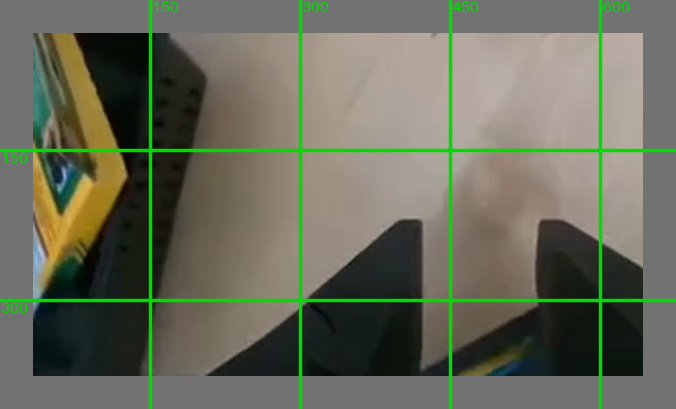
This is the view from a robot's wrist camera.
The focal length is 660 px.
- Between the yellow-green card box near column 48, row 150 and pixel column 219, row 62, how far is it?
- 0.075 m
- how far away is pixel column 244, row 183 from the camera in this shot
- 0.257 m
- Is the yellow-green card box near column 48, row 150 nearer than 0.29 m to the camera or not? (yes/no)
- yes
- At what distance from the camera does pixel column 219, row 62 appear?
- 0.261 m
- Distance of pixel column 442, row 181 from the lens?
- 0.232 m
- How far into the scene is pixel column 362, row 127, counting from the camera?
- 0.242 m
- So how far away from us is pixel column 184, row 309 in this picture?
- 0.264 m
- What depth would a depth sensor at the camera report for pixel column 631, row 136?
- 0.211 m
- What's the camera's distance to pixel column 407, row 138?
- 0.236 m
